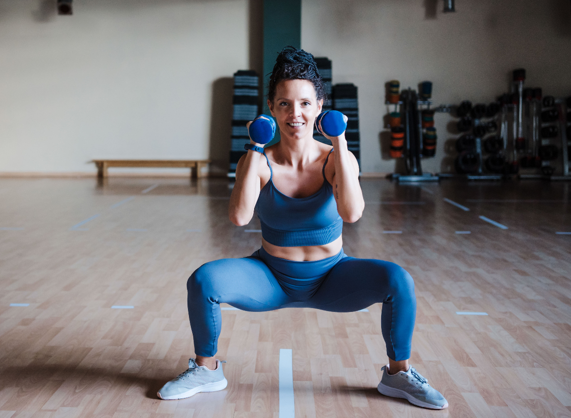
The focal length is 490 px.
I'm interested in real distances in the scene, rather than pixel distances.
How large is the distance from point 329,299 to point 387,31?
773cm

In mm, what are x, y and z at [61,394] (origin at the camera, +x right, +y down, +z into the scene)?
(-736, 610, 1618)

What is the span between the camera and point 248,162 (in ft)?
4.99

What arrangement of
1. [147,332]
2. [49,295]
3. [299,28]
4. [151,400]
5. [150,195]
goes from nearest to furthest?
[151,400] < [147,332] < [49,295] < [150,195] < [299,28]

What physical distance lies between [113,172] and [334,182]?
790 centimetres

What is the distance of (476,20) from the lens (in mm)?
8352

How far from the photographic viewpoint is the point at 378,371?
1.80 m

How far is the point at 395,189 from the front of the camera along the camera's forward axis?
7125mm

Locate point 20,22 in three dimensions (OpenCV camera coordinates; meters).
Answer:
(-4.51, -3.18, 8.38)

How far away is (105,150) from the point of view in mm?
8664

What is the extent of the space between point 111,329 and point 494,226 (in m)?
3.49

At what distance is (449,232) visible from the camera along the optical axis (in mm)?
4168

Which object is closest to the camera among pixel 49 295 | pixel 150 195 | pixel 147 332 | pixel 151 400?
pixel 151 400

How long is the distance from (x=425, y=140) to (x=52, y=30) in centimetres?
663

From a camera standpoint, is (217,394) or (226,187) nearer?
(217,394)

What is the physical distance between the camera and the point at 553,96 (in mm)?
8453

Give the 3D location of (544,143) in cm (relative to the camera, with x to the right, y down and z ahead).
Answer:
(449, -114, 853)

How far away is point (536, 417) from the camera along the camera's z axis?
1.47 metres

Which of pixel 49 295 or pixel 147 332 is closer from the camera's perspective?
pixel 147 332

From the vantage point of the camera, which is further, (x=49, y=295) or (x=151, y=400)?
(x=49, y=295)

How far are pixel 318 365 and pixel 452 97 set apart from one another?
7642mm

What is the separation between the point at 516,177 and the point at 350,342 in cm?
763

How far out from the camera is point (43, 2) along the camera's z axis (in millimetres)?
8336
